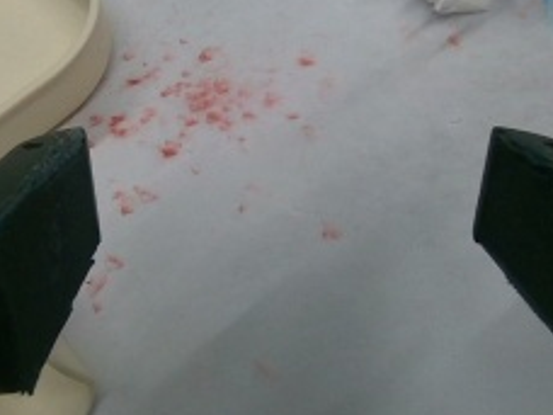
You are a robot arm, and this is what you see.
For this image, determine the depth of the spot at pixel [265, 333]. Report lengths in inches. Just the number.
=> 5.0
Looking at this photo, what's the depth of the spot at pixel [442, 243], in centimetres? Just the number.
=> 13.3
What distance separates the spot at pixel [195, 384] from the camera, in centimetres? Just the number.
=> 12.3
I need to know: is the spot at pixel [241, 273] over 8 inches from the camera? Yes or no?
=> no
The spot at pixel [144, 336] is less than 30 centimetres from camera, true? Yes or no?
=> yes
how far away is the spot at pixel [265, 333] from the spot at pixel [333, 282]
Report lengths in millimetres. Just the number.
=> 21
